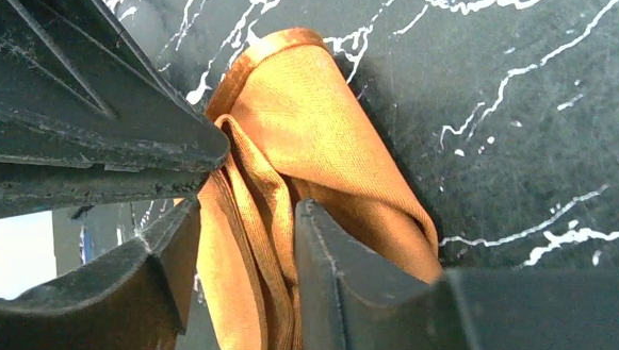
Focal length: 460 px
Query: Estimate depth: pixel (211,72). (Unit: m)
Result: roughly 0.225 meters
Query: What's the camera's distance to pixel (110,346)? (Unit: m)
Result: roughly 0.063 meters
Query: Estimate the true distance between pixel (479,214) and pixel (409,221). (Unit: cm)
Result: roughly 1.8 centimeters
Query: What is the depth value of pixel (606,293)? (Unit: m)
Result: roughly 0.035 meters
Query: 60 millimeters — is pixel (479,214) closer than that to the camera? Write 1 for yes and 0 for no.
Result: 0
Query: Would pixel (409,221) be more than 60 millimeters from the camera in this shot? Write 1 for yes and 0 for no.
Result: 1
